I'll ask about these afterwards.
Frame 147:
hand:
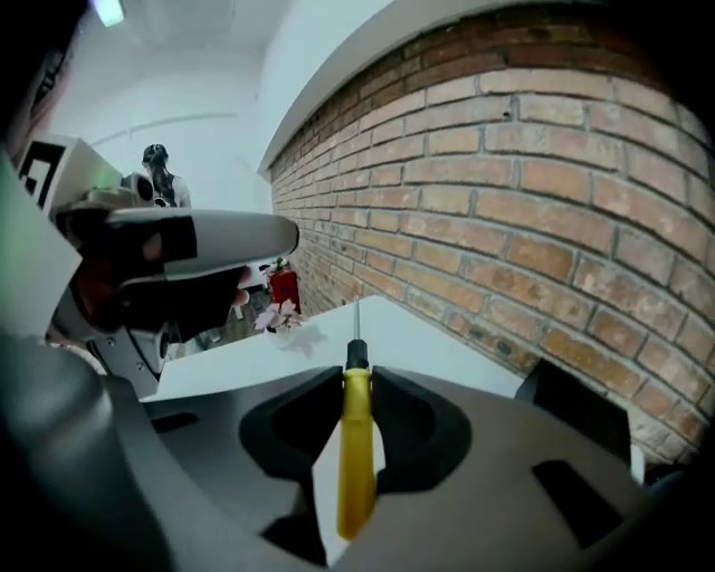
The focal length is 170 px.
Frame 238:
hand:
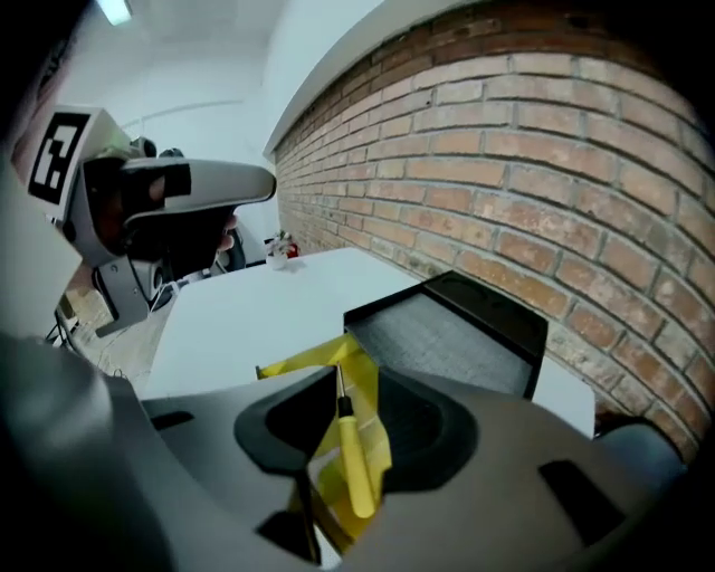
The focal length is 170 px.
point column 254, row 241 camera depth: 1.891 m
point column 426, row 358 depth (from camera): 0.160 m
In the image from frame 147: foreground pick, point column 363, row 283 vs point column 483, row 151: Point column 483, row 151
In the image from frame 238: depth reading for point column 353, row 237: 0.641 m
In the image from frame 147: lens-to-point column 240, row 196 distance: 1.437 m
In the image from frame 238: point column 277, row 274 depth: 0.433 m
